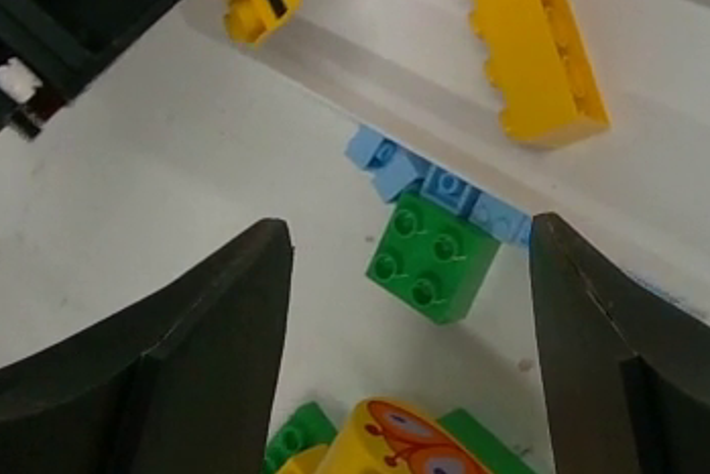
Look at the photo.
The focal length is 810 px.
If a crop box centered on the yellow lego at (540,68) were slid until it was centered on the green lego at (430,261), would it slide right or left?
left

If the image's left-right axis were kept as is, which side of the green lego at (430,261) would the yellow lego at (540,68) be on: left or right?
right

